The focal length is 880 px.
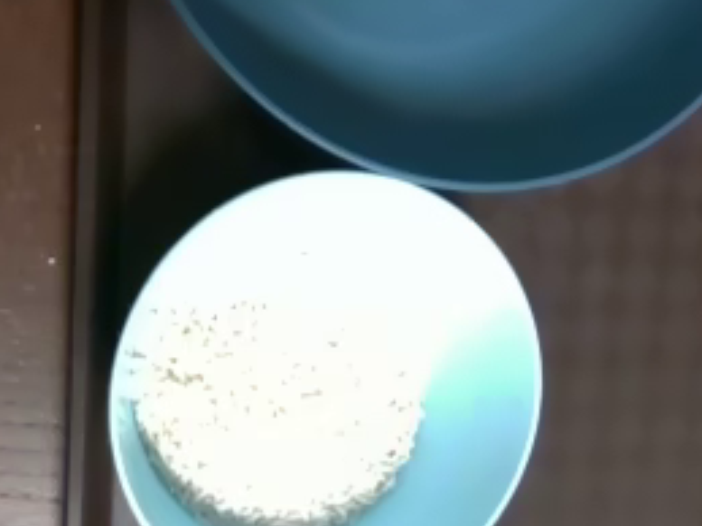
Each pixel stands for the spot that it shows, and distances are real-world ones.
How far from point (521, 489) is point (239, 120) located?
15.8cm

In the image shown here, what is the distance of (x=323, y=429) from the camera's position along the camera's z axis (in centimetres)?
26.9

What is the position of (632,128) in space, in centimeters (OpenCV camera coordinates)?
(7.5, -3.7, 26.1)

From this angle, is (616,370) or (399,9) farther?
(616,370)

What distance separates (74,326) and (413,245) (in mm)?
100

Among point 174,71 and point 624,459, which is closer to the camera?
point 174,71

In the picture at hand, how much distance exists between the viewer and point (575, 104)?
0.906 feet

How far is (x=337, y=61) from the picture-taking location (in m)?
0.270

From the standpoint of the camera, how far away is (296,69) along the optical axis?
0.853 feet

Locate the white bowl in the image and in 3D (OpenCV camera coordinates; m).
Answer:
(472, 353), at (0.034, 0.027, 0.269)

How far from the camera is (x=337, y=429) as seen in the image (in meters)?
0.270

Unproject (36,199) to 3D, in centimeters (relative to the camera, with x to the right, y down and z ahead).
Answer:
(-9.1, -1.9, 24.4)

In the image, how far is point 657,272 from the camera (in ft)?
1.076

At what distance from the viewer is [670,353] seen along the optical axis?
1.093ft

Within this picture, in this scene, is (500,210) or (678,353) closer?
(500,210)

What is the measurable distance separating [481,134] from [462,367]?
0.225ft

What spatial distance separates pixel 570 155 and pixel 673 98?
35 mm

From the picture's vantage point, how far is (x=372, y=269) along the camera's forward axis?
0.868 ft
